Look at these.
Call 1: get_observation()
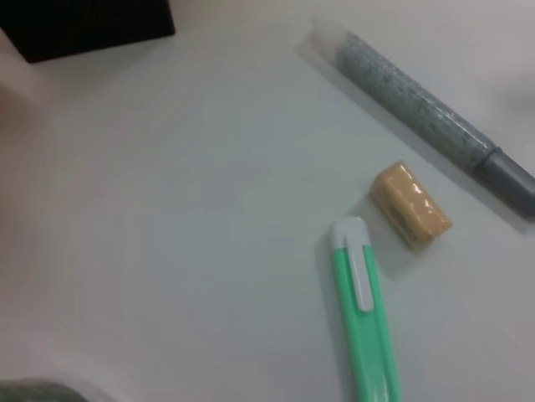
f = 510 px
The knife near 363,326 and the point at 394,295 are 0.022 m apart.
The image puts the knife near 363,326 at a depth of 0.185 m.
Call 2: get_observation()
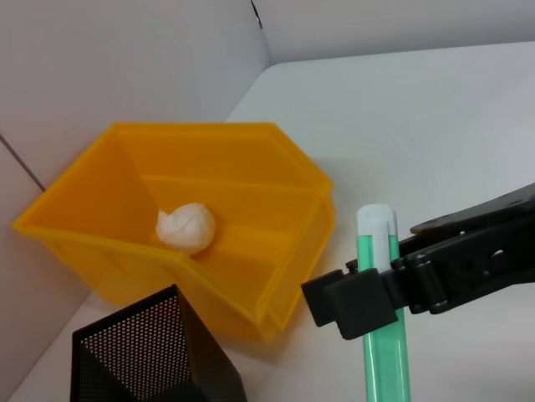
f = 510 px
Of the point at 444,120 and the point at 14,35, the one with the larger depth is the point at 444,120.
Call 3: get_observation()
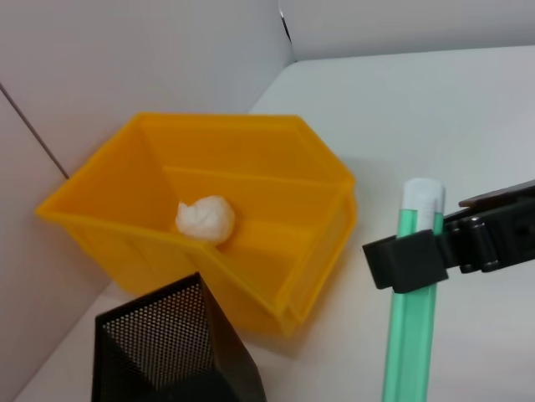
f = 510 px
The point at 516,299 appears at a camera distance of 0.356 m.
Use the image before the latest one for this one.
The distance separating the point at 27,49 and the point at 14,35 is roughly 0.014 m.
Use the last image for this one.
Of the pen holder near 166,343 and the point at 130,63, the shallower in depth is the pen holder near 166,343.
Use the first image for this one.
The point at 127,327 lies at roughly 0.199 m from the camera.
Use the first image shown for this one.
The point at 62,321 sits 0.200 m from the camera.
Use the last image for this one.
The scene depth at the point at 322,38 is 0.720 m.
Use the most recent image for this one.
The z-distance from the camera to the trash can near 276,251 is 0.470 m.
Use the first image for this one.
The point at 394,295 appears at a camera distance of 0.200 m.
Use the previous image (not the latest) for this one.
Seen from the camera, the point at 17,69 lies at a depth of 0.434 m.
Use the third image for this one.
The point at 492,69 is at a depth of 0.567 m.
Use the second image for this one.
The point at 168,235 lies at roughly 0.486 m from the camera.
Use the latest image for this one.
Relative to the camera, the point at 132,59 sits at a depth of 0.512 m.
